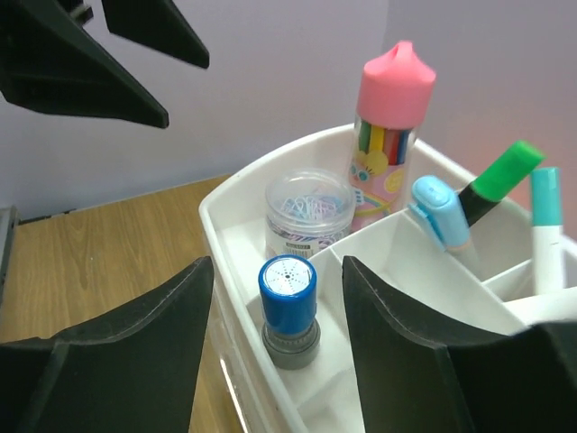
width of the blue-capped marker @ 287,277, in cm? 2.5
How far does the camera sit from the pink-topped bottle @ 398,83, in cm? 19.4
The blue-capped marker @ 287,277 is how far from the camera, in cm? 16.5
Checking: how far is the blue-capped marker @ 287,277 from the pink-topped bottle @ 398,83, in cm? 12.2
